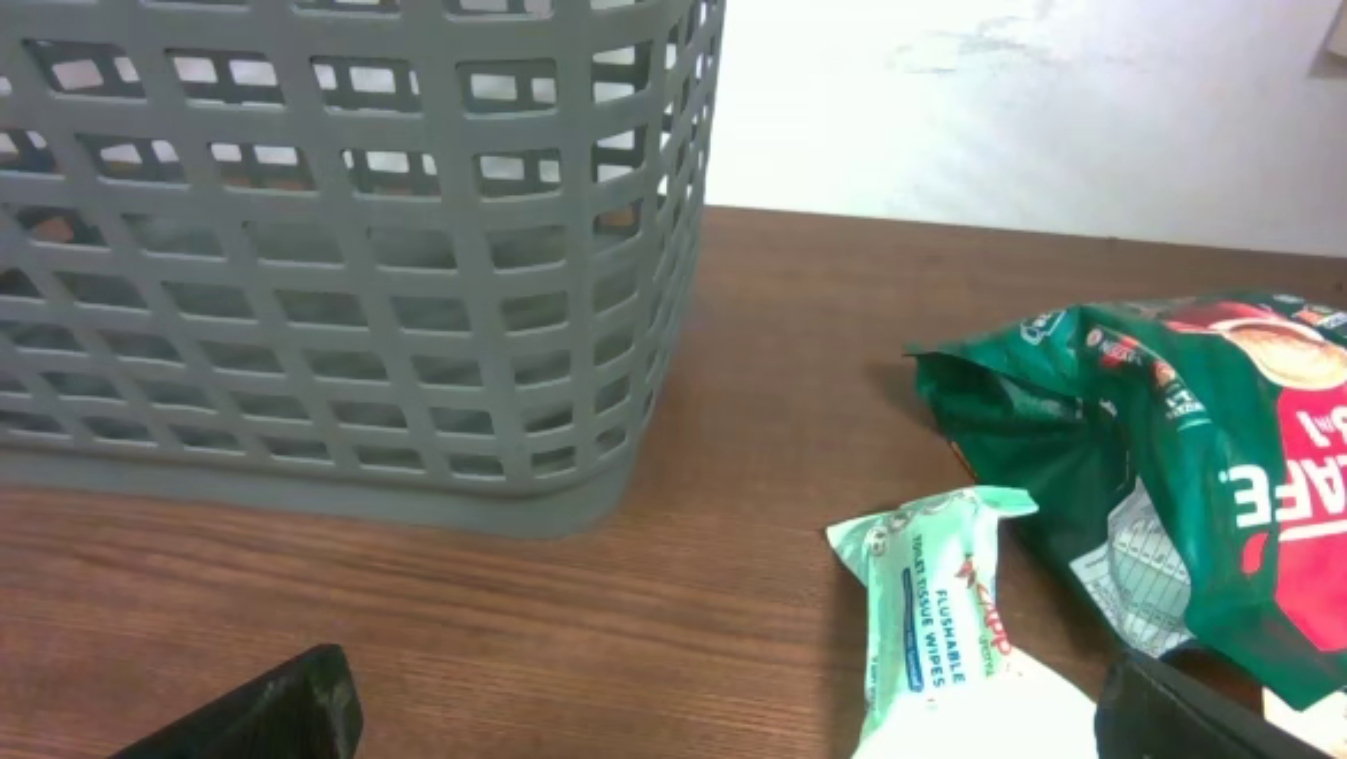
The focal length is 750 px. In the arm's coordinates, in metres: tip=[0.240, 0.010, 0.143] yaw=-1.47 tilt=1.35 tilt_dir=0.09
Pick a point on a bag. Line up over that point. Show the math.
Bag: pixel (1228, 435)
Where the gripper would land: below the picture
Error right in the picture ≈ 0.177 m
Error up in the picture ≈ 0.147 m
Picture right, in the arm's axes = (cos(yaw), sin(yaw)) = (cos(-1.47), sin(-1.47)) = (0.101, -0.995)
Picture up, in the arm's axes = (-sin(yaw), cos(yaw)) = (0.995, 0.101)
Move = error right × picture right + error up × picture up = 0.177 × (0.101, -0.995) + 0.147 × (0.995, 0.101) = (0.164, -0.161) m
Target = tip + move = (0.240, 0.010) + (0.164, -0.161) = (0.404, -0.151) m
Length of the move = √(0.164² + (-0.161)²) = 0.230 m
Lined up before moving (within 0.02 m)? 0.230 ≥ 0.02, so no
